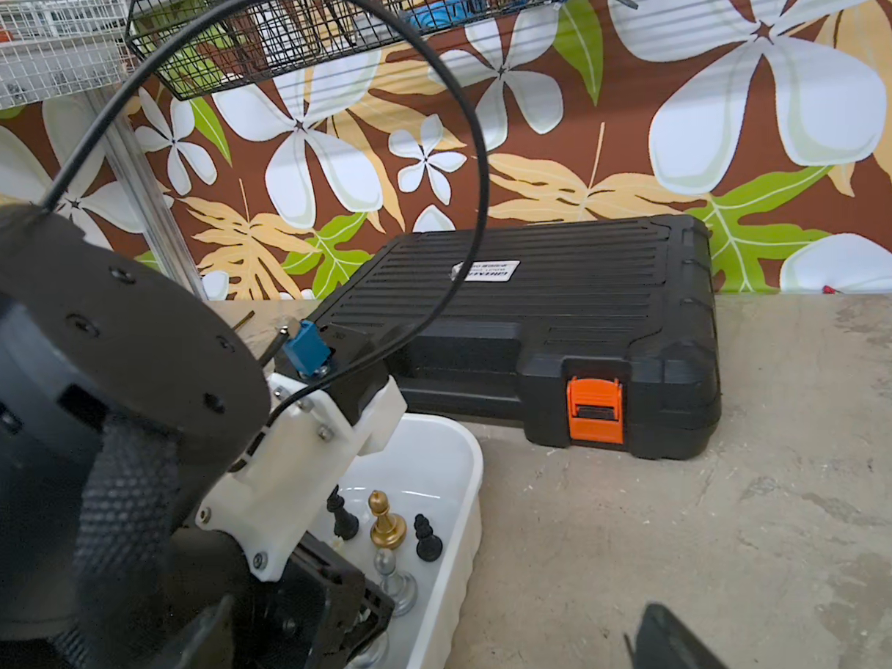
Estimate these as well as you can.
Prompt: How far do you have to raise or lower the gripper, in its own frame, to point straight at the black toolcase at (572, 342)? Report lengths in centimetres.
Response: You'd move 6.4 centimetres down.

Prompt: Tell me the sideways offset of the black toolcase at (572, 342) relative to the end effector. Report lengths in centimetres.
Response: About 9.9 centimetres right, I think.

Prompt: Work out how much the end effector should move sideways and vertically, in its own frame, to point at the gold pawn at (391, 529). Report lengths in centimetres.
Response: Go 2.8 centimetres left and 16.0 centimetres down.

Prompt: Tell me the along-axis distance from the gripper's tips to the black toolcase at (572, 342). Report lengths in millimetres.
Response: Something like 256 millimetres.

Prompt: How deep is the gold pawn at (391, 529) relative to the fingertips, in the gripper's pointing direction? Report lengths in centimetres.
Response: 18.6 centimetres in the pointing direction.

